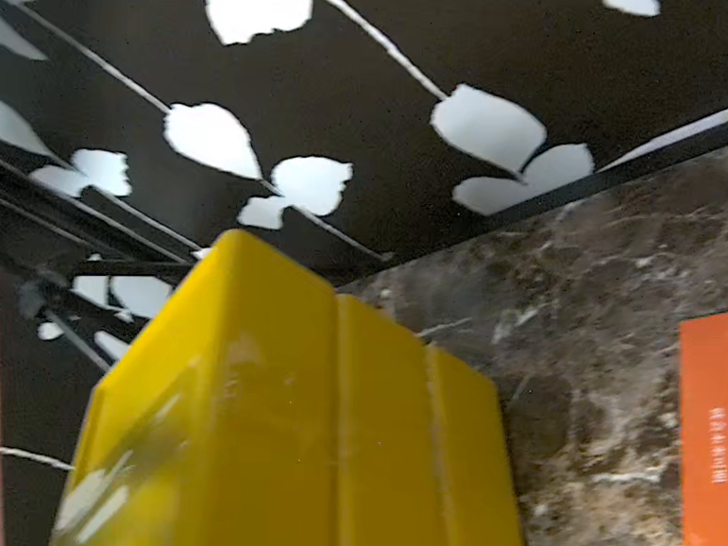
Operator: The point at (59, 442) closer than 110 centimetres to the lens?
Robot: yes
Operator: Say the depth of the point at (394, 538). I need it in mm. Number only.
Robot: 304
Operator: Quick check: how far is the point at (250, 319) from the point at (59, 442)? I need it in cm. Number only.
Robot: 58.6
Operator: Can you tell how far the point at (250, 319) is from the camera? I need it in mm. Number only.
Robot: 319
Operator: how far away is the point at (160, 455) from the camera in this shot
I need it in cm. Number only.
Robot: 28.5
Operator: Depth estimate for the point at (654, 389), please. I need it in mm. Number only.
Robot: 360
